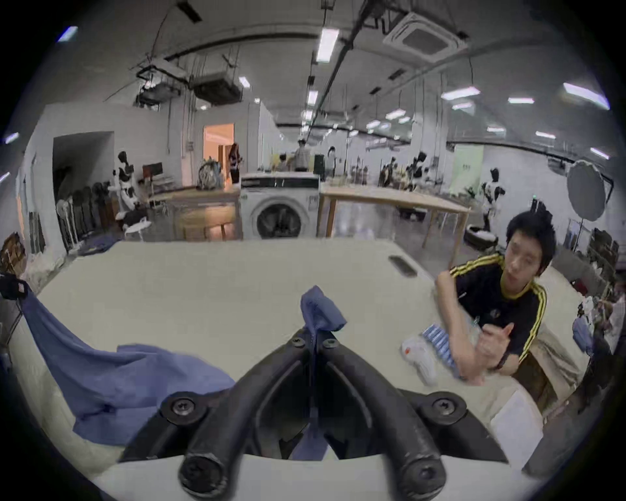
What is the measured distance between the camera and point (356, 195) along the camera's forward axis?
53.24 inches

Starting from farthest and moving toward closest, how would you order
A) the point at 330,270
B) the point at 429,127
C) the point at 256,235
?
the point at 429,127
the point at 256,235
the point at 330,270

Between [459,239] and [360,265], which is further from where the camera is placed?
[459,239]

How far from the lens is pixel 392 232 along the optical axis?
3.112m

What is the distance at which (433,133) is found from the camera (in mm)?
4545

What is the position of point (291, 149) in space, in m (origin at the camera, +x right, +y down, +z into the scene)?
(-0.879, -4.246, 7.010)

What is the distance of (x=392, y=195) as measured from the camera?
1.579 metres

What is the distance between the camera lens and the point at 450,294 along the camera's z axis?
0.483 meters

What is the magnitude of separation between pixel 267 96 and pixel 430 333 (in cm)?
852.6

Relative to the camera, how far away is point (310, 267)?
2.309ft

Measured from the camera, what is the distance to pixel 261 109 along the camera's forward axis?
4862 mm

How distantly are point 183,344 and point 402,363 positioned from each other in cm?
52.4

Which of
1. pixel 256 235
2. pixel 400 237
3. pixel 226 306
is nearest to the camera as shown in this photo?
pixel 226 306

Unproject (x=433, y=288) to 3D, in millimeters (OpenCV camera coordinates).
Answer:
(466, 146, 608)

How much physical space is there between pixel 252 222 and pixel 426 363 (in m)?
1.375

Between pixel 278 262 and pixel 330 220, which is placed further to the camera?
pixel 330 220

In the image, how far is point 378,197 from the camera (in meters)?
1.371

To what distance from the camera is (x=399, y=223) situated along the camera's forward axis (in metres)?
3.632

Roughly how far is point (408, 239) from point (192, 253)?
9.806ft

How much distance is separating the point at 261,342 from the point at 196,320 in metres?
0.200

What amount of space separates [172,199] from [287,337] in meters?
1.575

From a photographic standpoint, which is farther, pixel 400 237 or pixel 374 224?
pixel 374 224

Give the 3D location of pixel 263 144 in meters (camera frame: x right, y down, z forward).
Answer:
(-1.766, -3.762, 5.760)
